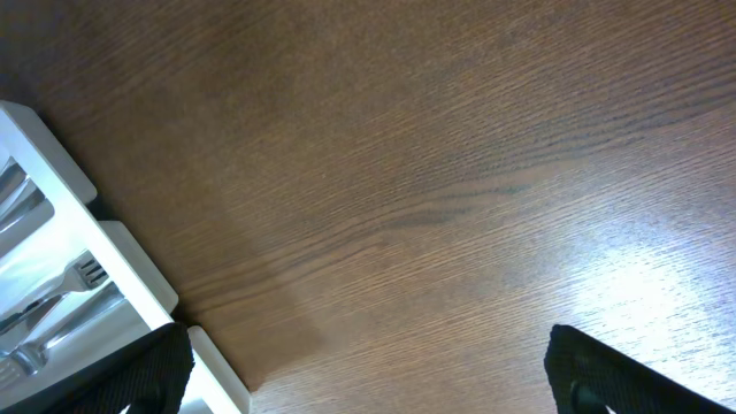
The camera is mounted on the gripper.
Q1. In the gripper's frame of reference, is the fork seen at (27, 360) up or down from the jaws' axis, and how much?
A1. 0.192 metres down

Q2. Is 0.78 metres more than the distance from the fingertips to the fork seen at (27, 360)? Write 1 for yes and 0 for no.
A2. 1

